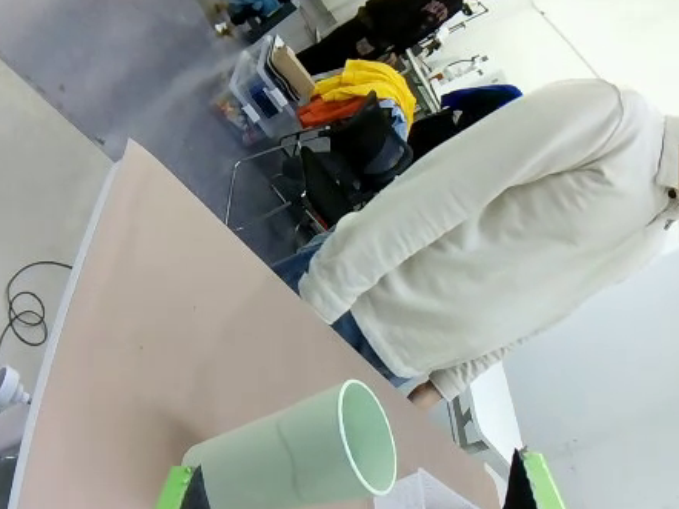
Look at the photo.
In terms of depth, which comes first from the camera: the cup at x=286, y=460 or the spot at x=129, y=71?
the cup at x=286, y=460

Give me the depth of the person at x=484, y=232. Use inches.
31.2 in

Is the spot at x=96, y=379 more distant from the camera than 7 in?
yes

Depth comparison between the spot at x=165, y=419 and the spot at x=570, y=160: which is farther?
the spot at x=570, y=160

